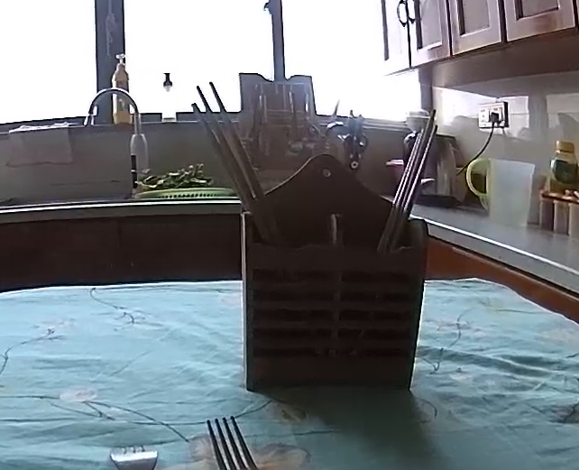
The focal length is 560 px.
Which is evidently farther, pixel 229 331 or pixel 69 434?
pixel 229 331

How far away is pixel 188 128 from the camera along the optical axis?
1829mm

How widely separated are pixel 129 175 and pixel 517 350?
1.531 m

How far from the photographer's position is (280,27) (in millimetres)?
1932

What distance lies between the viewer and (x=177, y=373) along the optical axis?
0.494 metres

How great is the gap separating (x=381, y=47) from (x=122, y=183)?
102.8cm

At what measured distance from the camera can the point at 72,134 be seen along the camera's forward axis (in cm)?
183.9

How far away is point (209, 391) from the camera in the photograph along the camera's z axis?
457 millimetres

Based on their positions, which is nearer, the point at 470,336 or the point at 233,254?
the point at 470,336

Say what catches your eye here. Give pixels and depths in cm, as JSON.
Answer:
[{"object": "brown wooden utensil holder", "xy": [330, 320], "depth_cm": 45.7}]

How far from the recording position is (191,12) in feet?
6.268

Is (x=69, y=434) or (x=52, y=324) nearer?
(x=69, y=434)

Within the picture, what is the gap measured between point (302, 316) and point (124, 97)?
1.592 m

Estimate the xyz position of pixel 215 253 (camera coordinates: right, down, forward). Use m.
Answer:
(-0.183, 0.047, 1.408)

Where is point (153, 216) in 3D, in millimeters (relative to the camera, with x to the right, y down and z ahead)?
(-334, -49, 1397)

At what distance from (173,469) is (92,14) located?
1933mm

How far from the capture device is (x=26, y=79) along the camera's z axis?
1930 mm

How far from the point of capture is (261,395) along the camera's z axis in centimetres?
45.0
